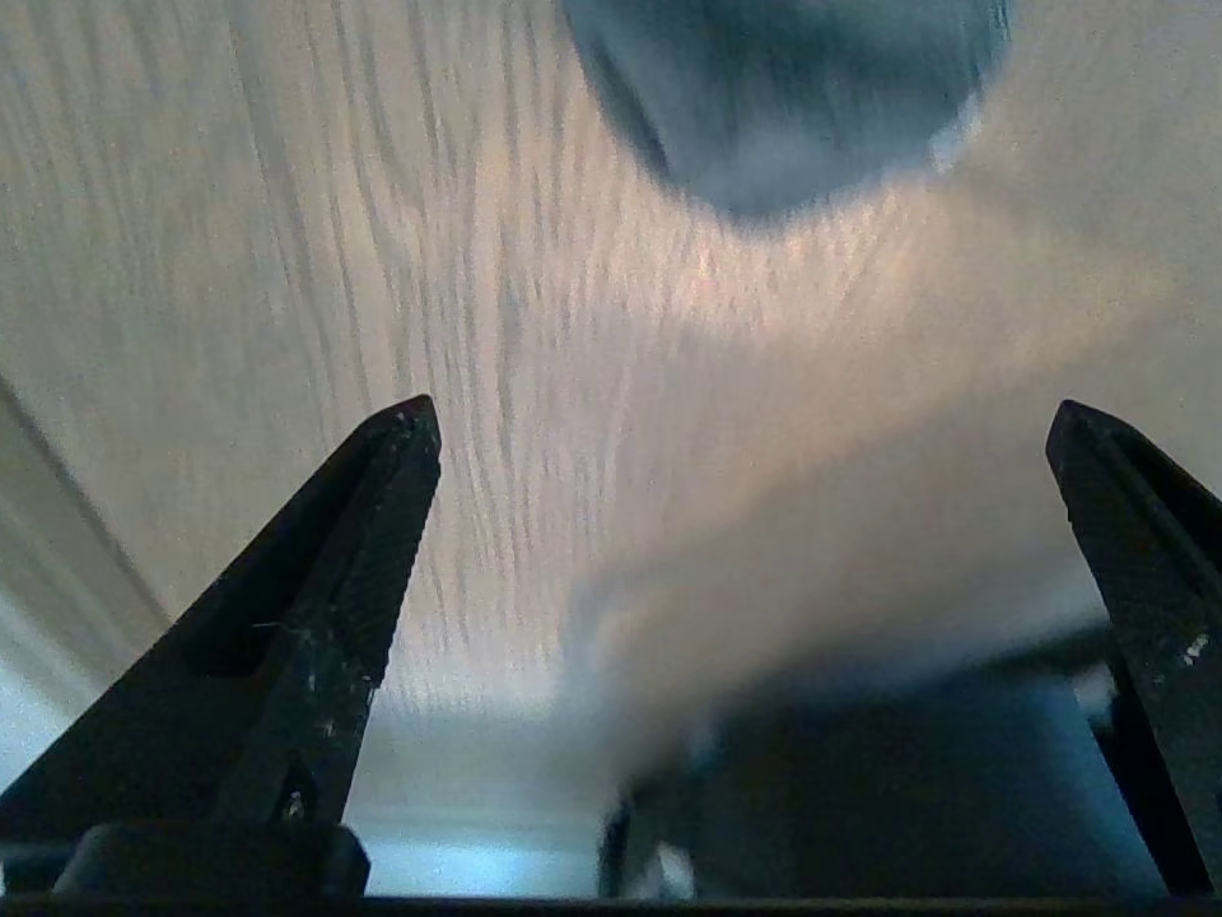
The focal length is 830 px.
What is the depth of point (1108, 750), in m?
0.455
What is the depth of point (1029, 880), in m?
0.388
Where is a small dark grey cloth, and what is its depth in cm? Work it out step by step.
Location: (775, 99)
Edge pixels: (605, 110), (966, 110)
Apparent size = 966 − 605 = 361 px
Actual size ≈ 9.3 cm
Depth = focal length × actual size ÷ apparent size = 830 × 9.3 ÷ 361 = 21.4 cm
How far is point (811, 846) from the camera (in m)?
0.434
